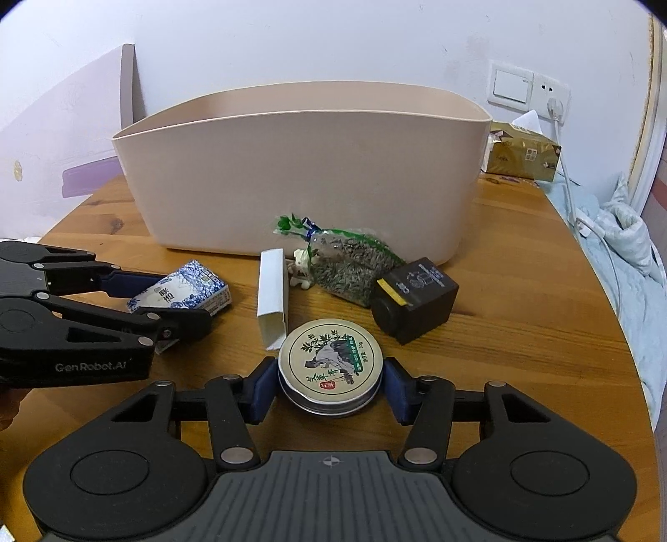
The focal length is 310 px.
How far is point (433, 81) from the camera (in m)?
0.457
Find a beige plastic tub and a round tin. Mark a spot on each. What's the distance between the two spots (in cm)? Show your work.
Beige plastic tub: at (385, 159), depth ~ 15.5 cm
Round tin: at (329, 362), depth ~ 13.5 cm
Gap across the image ~ 10.7 cm
Depth gap = 15.5 - 13.5 = 2.0 cm
Total distance = sqrt(gap across the image**2 + depth gap**2) = sqrt(10.7**2 + 2.0**2) = 10.9 cm
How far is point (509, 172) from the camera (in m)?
0.379
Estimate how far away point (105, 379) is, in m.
0.102
